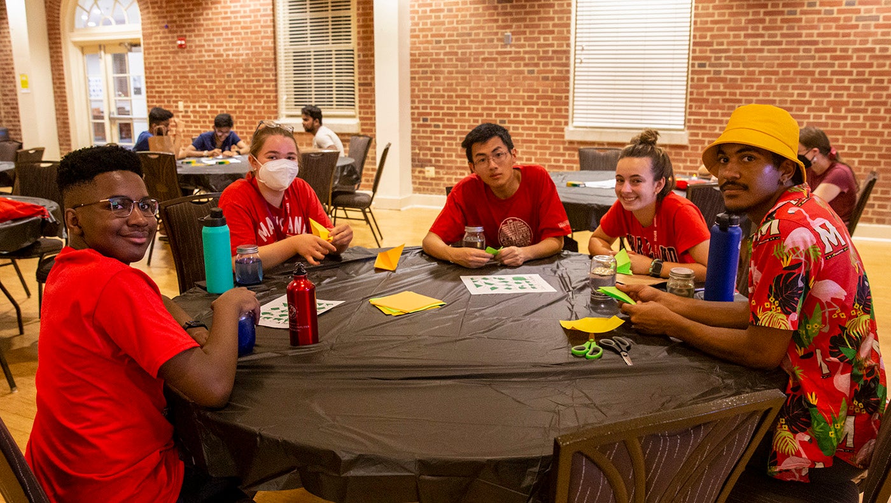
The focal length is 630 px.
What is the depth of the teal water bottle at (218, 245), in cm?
191.3
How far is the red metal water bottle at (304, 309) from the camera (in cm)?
154.8
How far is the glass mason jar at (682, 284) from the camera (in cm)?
185.8
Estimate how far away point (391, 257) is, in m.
2.369
